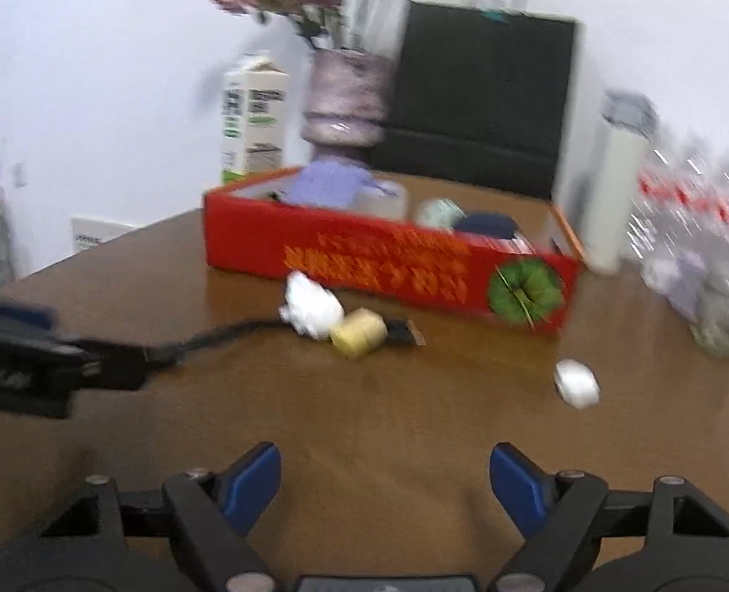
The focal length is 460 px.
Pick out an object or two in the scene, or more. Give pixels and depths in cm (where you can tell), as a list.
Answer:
- white flask (618,186): 48.4 cm
- black USB cable (219,338)
- white crumpled wad (312,306): 30.0 cm
- yellow plug (359,334): 29.3 cm
- flower vase (346,101): 61.5 cm
- red cardboard box (386,261): 35.6 cm

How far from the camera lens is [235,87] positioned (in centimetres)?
58.3

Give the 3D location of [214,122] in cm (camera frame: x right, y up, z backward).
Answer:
(-30.4, 35.4, -85.2)

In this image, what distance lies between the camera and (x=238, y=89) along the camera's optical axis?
22.78 inches

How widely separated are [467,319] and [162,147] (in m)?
0.858

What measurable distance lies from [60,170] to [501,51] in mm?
1213

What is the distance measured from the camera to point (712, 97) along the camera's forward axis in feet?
1.616

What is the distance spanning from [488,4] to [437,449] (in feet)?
2.164

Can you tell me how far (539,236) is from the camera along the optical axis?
20.45 inches

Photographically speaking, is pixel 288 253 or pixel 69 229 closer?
pixel 288 253

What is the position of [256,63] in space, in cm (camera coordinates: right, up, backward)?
(-15.0, 32.1, -56.6)

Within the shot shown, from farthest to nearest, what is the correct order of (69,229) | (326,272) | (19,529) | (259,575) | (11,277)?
(11,277) > (69,229) > (326,272) > (19,529) > (259,575)

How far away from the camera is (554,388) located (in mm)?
275

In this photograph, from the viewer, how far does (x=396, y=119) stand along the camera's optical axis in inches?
23.91

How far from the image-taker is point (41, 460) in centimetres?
17.6

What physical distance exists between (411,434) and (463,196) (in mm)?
373

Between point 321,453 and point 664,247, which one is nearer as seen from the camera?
point 321,453

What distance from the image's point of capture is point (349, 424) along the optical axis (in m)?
0.230
